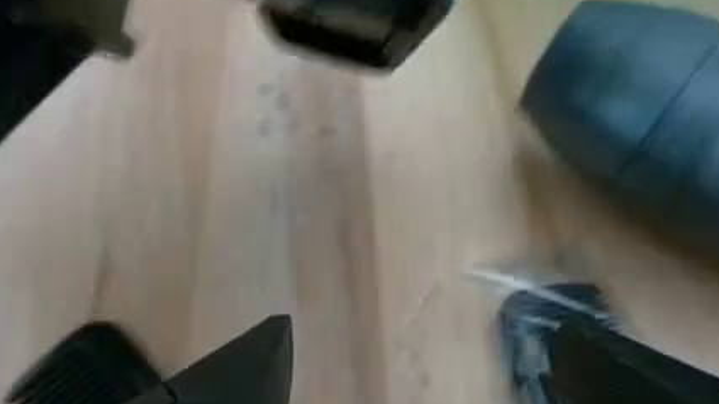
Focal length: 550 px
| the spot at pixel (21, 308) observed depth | 13.3 cm |
